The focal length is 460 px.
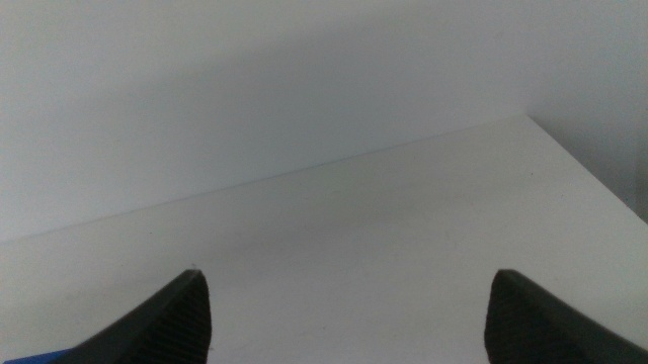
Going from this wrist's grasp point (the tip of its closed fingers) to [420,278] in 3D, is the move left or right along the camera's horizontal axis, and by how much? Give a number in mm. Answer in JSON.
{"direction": "right", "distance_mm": 82}

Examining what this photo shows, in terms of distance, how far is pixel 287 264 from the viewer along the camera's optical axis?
18.41 inches

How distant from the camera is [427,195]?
1.674 feet

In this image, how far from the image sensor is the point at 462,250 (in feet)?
1.352

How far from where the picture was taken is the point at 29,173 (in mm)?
675

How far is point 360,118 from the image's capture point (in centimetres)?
62.9

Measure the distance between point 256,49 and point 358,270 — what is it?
321 mm

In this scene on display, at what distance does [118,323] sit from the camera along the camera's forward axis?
0.089 meters

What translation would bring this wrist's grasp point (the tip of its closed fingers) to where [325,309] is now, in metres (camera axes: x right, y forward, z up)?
(0.000, 0.273, -0.076)

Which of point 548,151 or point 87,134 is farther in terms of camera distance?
point 87,134

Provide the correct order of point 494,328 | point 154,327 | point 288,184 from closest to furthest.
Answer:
point 154,327, point 494,328, point 288,184

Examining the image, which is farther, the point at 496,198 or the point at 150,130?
the point at 150,130

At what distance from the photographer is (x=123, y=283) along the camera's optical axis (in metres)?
0.528

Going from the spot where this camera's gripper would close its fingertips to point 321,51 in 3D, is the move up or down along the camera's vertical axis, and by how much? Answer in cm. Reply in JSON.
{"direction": "up", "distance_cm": 20.3}

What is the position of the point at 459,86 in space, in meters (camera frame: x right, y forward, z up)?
(0.187, 0.604, 0.129)

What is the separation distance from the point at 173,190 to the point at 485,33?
482 millimetres

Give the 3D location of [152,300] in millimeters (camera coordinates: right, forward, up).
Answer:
(-35, 98, -25)

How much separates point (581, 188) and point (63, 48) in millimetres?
623

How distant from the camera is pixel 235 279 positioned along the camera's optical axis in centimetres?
47.1

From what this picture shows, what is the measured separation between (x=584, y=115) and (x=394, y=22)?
289 mm

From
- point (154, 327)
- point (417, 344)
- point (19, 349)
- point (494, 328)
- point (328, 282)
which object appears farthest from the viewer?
point (19, 349)

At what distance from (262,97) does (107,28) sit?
20.8 cm

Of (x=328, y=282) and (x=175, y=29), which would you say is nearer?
(x=328, y=282)

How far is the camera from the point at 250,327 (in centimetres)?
39.8

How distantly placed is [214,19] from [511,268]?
0.441 meters

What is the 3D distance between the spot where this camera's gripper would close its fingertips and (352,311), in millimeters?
273

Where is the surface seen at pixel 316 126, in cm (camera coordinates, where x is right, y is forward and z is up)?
(-0.1, 63.6, 8.0)
